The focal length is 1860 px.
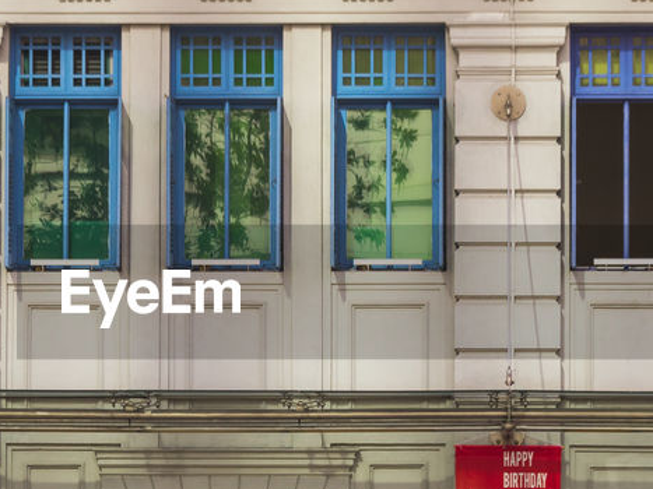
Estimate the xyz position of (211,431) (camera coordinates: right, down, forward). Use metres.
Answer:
(-1.19, 1.94, 19.28)

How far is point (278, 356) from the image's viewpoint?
19564mm

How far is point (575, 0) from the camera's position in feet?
64.7

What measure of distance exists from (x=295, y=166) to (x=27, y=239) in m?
2.97

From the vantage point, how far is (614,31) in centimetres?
1990

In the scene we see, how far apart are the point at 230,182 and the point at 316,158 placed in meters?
0.96

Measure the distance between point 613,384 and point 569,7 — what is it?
399 centimetres

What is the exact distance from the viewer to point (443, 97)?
1989 centimetres

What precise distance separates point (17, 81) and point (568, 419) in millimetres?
6833

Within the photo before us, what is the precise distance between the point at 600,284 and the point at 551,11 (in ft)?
9.57

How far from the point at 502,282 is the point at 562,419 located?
1560 mm

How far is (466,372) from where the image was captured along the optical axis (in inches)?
763

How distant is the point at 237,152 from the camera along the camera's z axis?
19.9m

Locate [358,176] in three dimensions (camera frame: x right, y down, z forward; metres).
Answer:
(0.34, -0.72, 19.90)

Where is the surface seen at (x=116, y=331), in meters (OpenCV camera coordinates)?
(-2.22, 0.93, 19.64)

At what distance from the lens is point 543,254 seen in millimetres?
19543

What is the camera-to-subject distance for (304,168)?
19.8 meters

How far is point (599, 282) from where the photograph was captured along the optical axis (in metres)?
19.6
